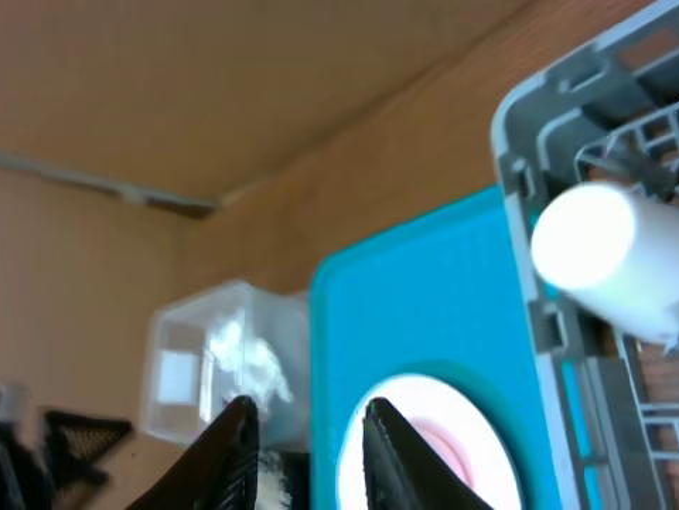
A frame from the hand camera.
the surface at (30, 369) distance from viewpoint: 0.855 metres
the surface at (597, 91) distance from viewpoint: 0.296 metres
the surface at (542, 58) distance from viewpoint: 0.412 metres
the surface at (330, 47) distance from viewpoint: 0.517 metres
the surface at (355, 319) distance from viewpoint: 0.513 metres
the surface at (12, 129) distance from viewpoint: 0.779 metres
